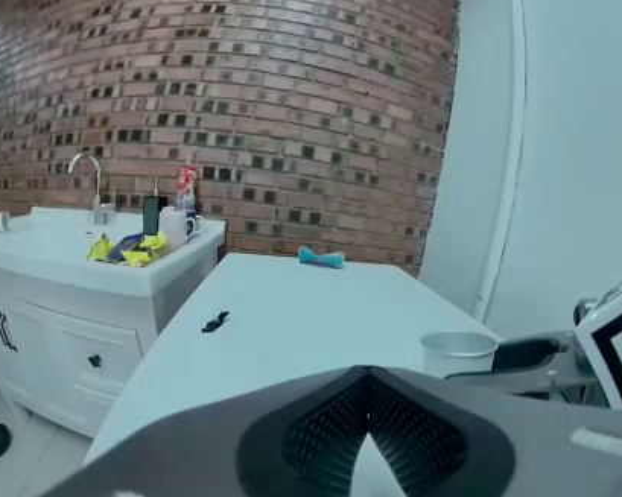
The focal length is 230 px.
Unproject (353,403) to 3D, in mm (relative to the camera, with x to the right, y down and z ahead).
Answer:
(16, 69, 88)

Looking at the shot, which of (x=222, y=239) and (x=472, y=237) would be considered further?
(x=222, y=239)

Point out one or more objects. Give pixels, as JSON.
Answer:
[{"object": "cup", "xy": [456, 350]}]

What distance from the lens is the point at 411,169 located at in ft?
2.806

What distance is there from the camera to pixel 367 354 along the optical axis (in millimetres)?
305

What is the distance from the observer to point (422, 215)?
2.968ft

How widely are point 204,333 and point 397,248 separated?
2.671 feet

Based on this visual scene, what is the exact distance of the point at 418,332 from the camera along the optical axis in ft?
1.205

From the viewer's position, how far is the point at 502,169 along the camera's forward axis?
1.729 ft

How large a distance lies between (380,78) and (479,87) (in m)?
0.390

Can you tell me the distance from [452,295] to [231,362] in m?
0.765

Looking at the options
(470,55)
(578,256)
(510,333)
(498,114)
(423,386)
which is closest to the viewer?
(423,386)

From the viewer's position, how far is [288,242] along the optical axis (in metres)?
0.893

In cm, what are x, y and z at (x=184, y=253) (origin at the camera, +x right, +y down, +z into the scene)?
(-30.2, 1.0, 53.8)

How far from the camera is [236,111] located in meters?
0.769

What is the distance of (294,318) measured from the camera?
396 millimetres

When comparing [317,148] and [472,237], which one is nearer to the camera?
[472,237]

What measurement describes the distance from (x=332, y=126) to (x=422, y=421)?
0.902 meters
